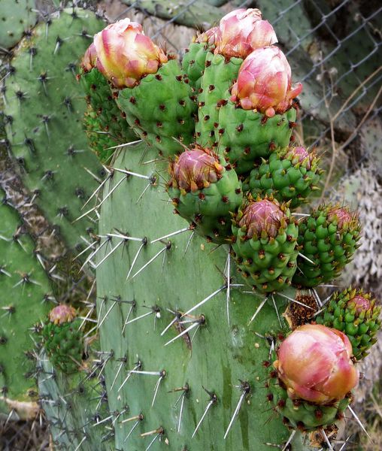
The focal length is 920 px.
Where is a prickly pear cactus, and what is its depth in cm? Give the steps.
Position in the image: (178, 328)
Opposite edges: (119, 156), (221, 447)
Apparent size = √((221 − 119)² + (447 − 156)²) = 308 px
Physical size ≈ 18.3 cm
Distance from the camera = focal length × physical size ÷ apparent size = 920 × 18.3 ÷ 308 = 54.7 cm
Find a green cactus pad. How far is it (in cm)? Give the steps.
Position in the image: (53, 121)
Opposite edges: (51, 19), (71, 247)
Apparent size = √((71 − 51)² + (247 − 19)²) = 229 px
Physical size ≈ 19.7 cm
Distance from the camera = focal length × physical size ÷ apparent size = 920 × 19.7 ÷ 229 = 79.1 cm
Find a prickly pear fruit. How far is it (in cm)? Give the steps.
Position in the image: (228, 65)
Opposite edges: (197, 140), (253, 9)
Apparent size = √((253 − 197)² + (140 − 9)²) = 142 px
Physical size ≈ 7.7 cm
Distance from the camera = focal length × physical size ÷ apparent size = 920 × 7.7 ÷ 142 = 49.9 cm
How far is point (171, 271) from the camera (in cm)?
54.4
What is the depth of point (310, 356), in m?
0.430
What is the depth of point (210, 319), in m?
0.514
